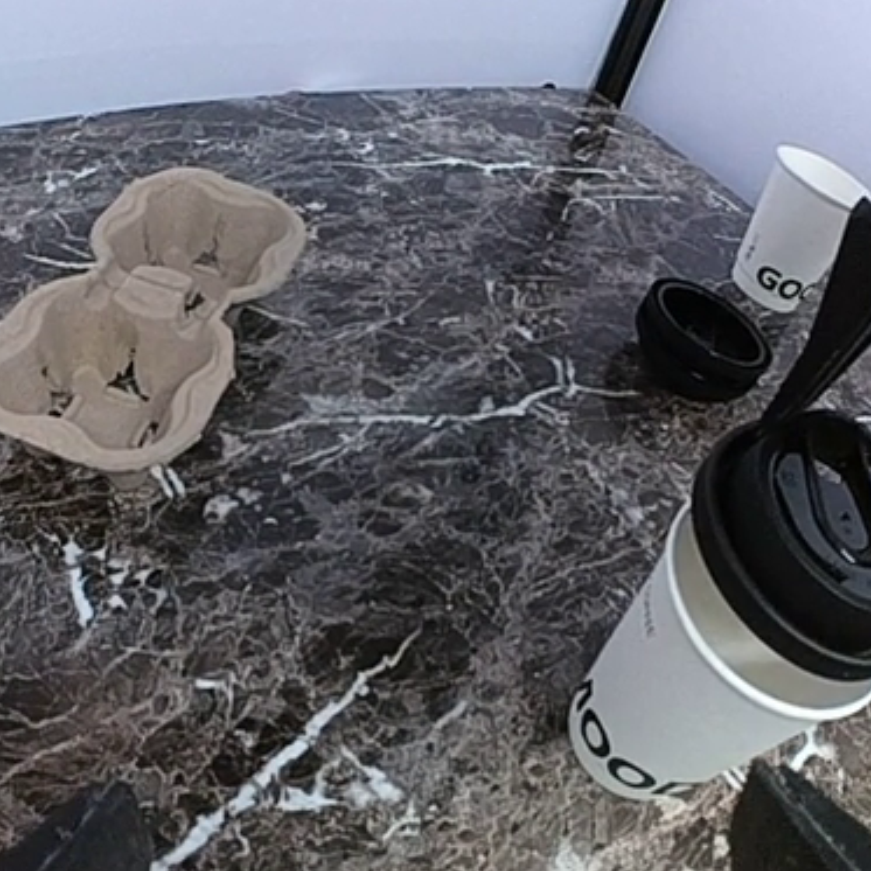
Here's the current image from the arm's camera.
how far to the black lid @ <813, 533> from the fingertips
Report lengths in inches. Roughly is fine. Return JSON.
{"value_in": 6}
